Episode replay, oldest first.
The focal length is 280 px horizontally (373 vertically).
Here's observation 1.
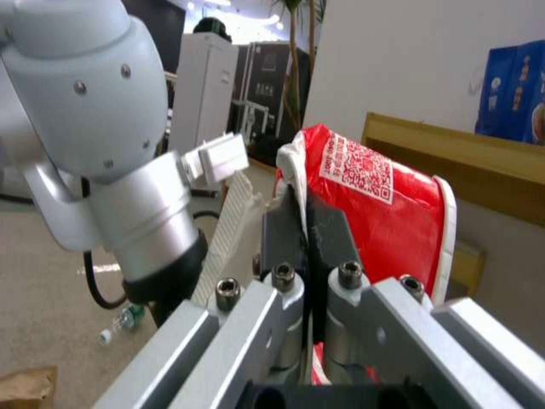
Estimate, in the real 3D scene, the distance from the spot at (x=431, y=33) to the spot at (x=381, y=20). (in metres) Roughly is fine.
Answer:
0.4 m
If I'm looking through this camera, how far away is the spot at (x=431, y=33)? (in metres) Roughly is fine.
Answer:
1.6 m
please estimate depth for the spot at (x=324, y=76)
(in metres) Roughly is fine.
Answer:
2.2 m
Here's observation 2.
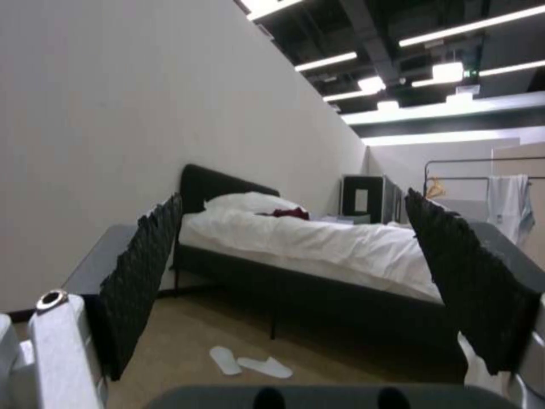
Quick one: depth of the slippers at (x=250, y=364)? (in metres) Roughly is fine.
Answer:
1.3 m
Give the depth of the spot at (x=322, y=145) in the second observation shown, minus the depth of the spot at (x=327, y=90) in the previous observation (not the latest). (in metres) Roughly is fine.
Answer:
1.9 m
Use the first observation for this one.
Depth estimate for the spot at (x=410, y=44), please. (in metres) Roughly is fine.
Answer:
1.7 m
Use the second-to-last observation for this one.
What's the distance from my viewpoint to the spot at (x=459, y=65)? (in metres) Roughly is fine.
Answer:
1.5 m
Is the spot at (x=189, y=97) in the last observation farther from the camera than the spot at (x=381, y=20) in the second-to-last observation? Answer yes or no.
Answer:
yes
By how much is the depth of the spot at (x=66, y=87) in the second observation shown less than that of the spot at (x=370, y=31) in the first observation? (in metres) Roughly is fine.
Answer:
0.4 m
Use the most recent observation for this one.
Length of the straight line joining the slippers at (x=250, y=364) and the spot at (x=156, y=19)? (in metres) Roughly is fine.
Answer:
1.8 m
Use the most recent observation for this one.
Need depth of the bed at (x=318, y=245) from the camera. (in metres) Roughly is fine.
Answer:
1.4 m
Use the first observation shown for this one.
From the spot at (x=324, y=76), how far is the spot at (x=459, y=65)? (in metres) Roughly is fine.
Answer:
1.0 m
